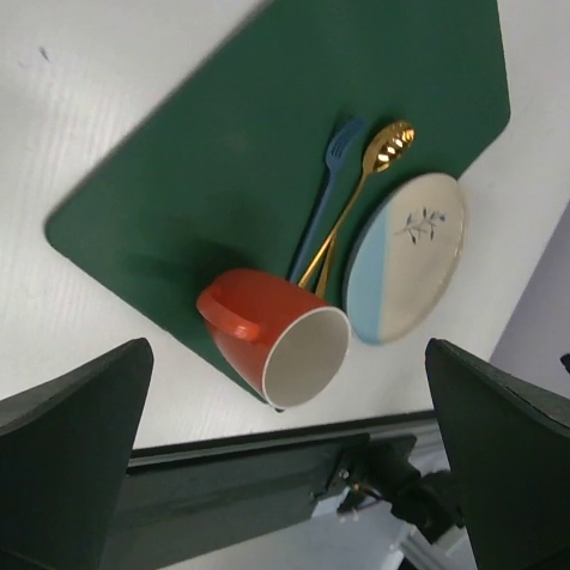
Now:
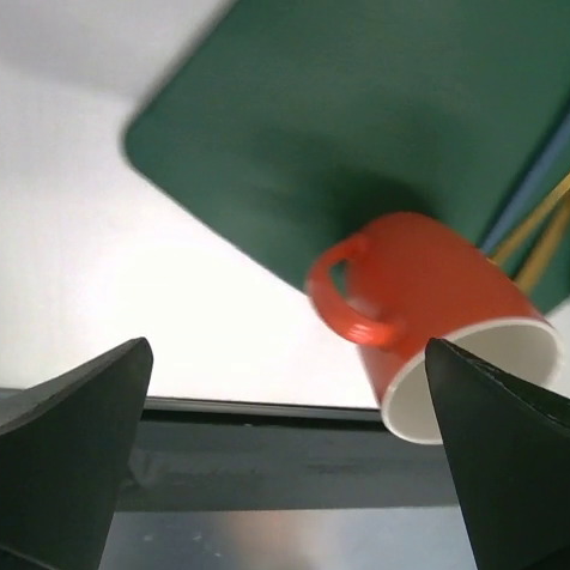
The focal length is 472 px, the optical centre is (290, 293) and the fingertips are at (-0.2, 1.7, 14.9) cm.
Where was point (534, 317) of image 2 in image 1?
[331, 302]
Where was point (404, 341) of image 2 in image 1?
[266, 335]
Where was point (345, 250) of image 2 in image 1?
[209, 293]
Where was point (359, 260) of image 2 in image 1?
[218, 298]
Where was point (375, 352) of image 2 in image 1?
[248, 350]
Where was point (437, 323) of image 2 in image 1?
[283, 319]
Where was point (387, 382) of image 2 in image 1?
[260, 364]
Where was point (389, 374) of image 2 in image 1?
[261, 358]
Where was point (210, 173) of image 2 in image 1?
[108, 248]
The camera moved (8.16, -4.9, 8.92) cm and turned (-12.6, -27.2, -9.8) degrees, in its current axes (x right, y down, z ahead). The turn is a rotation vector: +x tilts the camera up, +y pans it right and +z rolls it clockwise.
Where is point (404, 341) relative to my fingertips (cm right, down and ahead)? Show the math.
Match in image 1: (266, 335)
Lens distortion: small
Without the rotation = (266, 335) rotated by (12.6, 27.2, 9.8) degrees = (505, 244)
Shift in x = 505 − 404 = 101 px
Pixels from centre = 505 − 290 = 215 px
Depth = (focal length × move right − pixels from centre × move ahead) ÷ shift = (472 × 8.16 − 215 × 8.92) ÷ 101 = (3851.52 − 1917.8) ÷ 101 = 1933.72 ÷ 101 = 19.1 cm
Right of the camera = (x − centre x) × depth ÷ focal length = (404 − 290) × 19.1 ÷ 472 = 4.6 cm
Down from the camera = (y − centre y) × depth ÷ focal length = (341 − 293) × 19.1 ÷ 472 = 1.9 cm
Offset = (right, down, depth) − fingertips = (4.6, 1.9, 19.1) − (-0.2, 1.7, 14.9) = (4.8, 0.2, 4.2) cm
Between the fingers? no
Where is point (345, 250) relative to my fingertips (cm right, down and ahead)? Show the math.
Match in image 1: (209, 293)
Lens distortion: small
Without the rotation = (209, 293) rotated by (12.6, 27.2, 9.8) degrees = (450, 190)
Shift in x = 450 − 345 = 105 px
Pixels from centre = 450 − 290 = 160 px
Depth = (focal length × move right − pixels from centre × move ahead) ÷ shift = (472 × 8.16 − 160 × 8.92) ÷ 105 = (3851.52 − 1427.2) ÷ 105 = 2424.32 ÷ 105 = 23.1 cm
Right of the camera = (x − centre x) × depth ÷ focal length = (345 − 290) × 23.1 ÷ 472 = 2.7 cm
Down from the camera = (y − centre y) × depth ÷ focal length = (250 − 293) × 23.1 ÷ 472 = -2.1 cm
Offset = (right, down, depth) − fingertips = (2.7, -2.1, 23.1) − (-0.2, 1.7, 14.9) = (2.9, -3.8, 8.2) cm
Between the fingers? no
